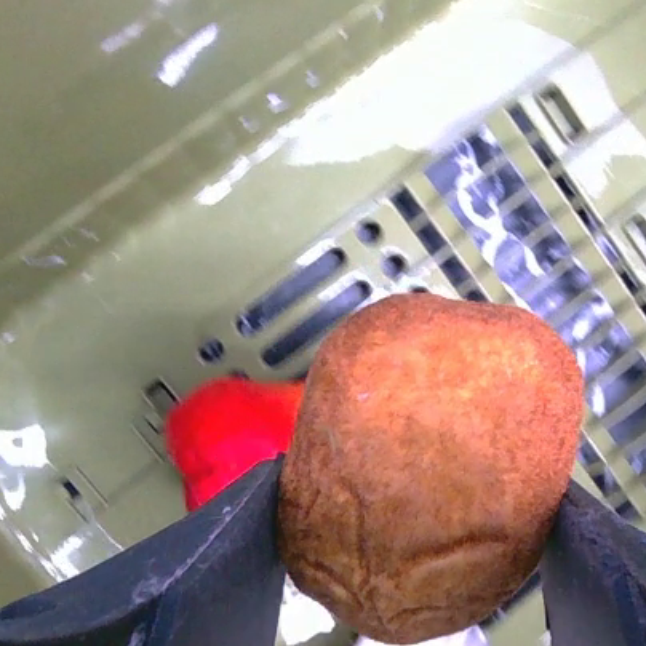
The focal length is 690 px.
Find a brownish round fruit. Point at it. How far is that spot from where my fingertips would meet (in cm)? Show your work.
Where the fingertips would meet: at (413, 477), depth ≈ 14.9 cm
Brownish round fruit: at (432, 451), depth ≈ 10.8 cm
Ahead = object depth - fingertip depth = 10.8 - 14.9 = -4.1 cm
Right of the fingertips ≈ 0.4 cm
Down from the fingertips ≈ -0.9 cm
Straight-line distance = √(ahead² + right² + down²) = √((-4.1)² + 0.4² + (-0.9)²) = 4.2 cm
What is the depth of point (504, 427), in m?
0.11
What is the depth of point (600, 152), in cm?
28.6
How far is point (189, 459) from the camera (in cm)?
22.0
